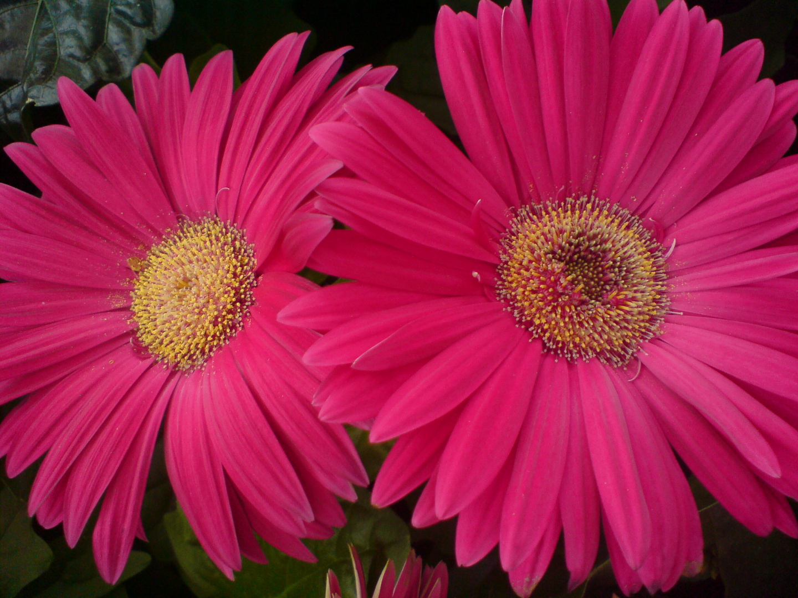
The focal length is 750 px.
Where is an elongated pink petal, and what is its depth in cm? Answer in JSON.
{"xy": [578, 493], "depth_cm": 11.2}
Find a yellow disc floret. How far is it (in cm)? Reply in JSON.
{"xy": [584, 278], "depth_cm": 14.6}
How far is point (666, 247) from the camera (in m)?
0.140
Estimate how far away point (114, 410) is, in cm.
13.3
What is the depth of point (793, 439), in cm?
11.4
